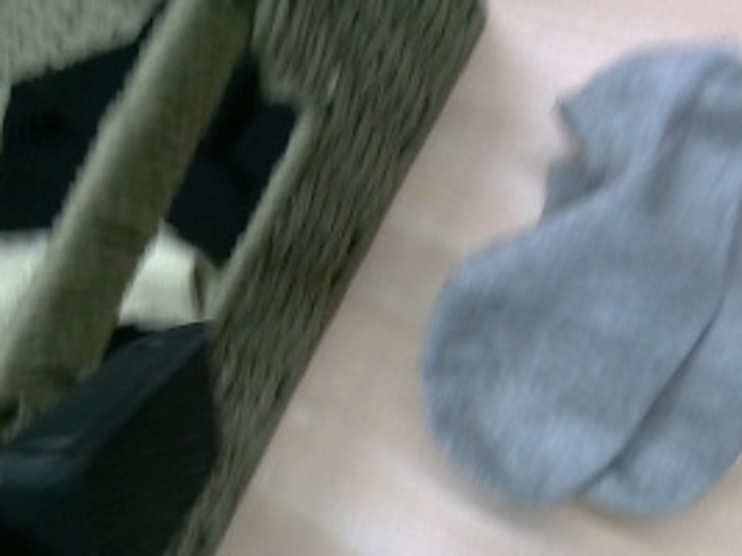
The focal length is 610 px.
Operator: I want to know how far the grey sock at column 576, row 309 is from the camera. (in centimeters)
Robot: 18.3
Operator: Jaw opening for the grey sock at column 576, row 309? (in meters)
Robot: 0.058
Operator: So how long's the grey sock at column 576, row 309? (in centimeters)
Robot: 14.7
